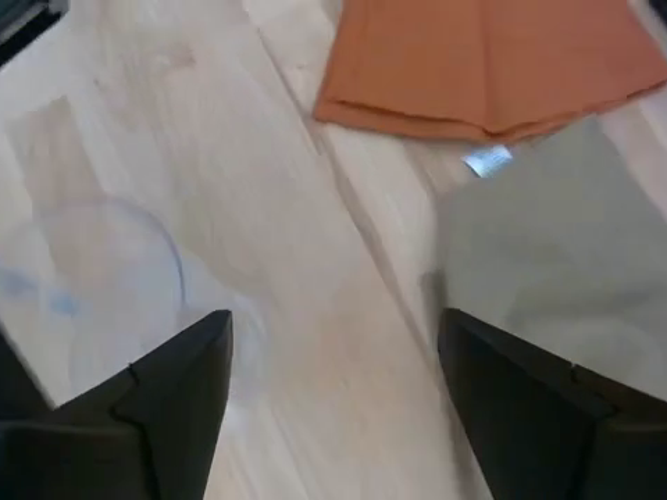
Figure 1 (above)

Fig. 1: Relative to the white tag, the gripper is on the left.
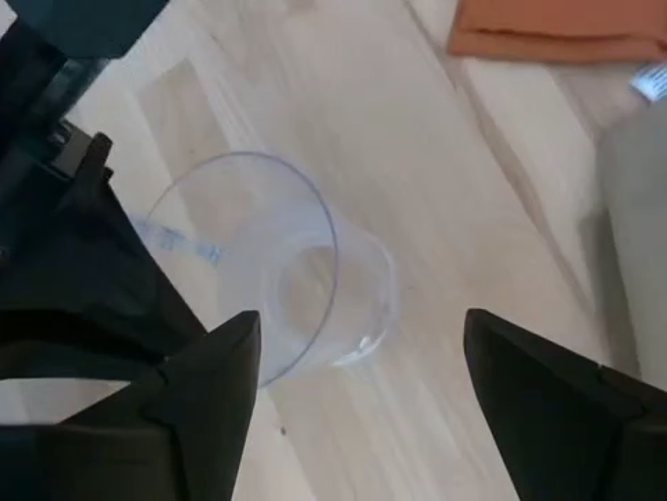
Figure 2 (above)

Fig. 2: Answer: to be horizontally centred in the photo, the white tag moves left.
